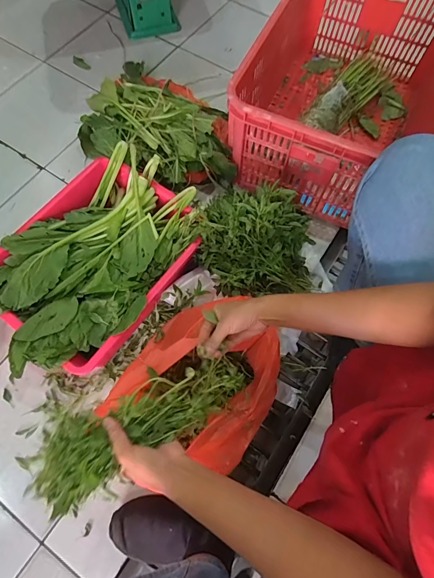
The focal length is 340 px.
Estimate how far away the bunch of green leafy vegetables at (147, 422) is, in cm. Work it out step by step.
Edge pixels: (29, 489), (243, 357)
Real size ≈ 33.2 cm
Size in pixels = √((243 - 29)² + (489 - 357)²) = 251 px
Distance from the camera = focal length · real size / size in pixels = 340 · 33.2 / 251 = 45.0 cm
